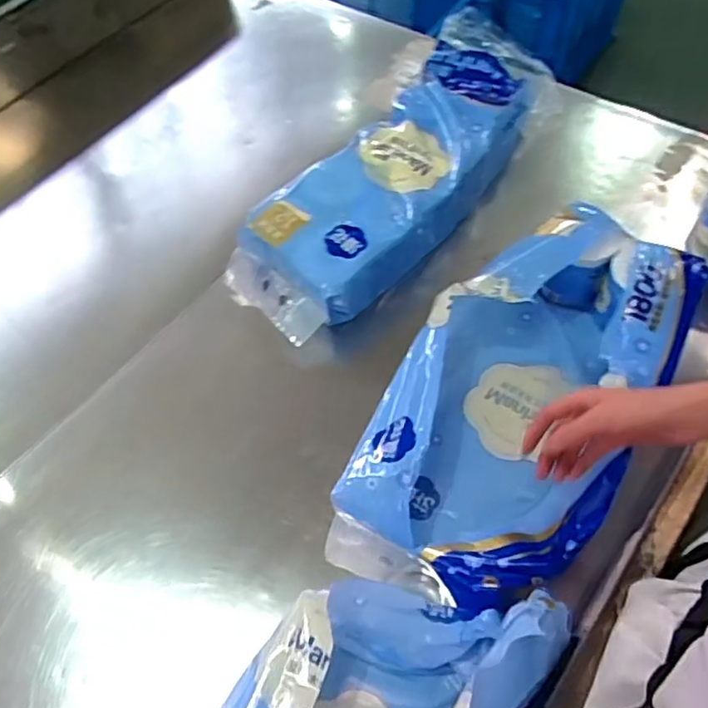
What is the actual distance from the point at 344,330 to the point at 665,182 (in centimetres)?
60.2

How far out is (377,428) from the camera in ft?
2.486

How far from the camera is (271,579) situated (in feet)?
2.493

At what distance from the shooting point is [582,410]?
1.881 feet

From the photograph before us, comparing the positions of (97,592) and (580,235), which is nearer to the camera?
(97,592)

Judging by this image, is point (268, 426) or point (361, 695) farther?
point (268, 426)

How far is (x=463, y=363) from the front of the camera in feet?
2.907

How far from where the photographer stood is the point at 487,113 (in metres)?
1.028

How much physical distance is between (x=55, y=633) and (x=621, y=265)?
2.912ft

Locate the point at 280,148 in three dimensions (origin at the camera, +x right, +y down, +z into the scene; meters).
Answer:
(-0.151, -0.415, 1.239)

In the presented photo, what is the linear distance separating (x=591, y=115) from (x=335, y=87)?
1.686ft

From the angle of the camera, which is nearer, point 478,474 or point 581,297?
point 478,474

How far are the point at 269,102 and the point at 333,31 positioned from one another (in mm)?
279

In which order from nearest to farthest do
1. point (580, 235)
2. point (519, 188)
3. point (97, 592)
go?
point (97, 592), point (580, 235), point (519, 188)

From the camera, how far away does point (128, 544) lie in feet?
2.538

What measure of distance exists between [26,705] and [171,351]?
0.485 metres

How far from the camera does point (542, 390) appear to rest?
2.850ft

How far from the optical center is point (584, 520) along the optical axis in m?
0.676

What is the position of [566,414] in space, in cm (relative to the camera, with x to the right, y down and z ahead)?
(20.2, 5.9, 58.1)

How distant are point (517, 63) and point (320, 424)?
756 mm

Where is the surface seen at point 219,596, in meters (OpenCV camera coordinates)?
(-0.173, 0.312, 0.755)

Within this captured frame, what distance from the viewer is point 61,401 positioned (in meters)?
1.030

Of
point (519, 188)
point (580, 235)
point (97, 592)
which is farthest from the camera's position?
point (519, 188)
